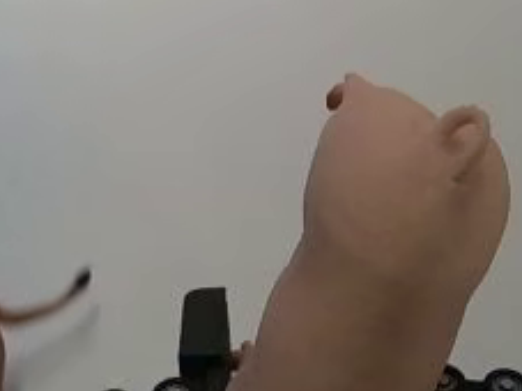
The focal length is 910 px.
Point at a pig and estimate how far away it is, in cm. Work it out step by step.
Position in the image: (380, 244)
Edges: (275, 286), (452, 345)
Size in the image = √((452 - 275)² + (345 - 286)²) = 187 px
Physical size ≈ 2.7 cm
Depth = focal length · physical size / size in the image = 910 · 2.7 / 187 = 13.1 cm
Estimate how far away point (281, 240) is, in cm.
29.4
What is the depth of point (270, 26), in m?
0.377
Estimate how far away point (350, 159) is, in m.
0.127
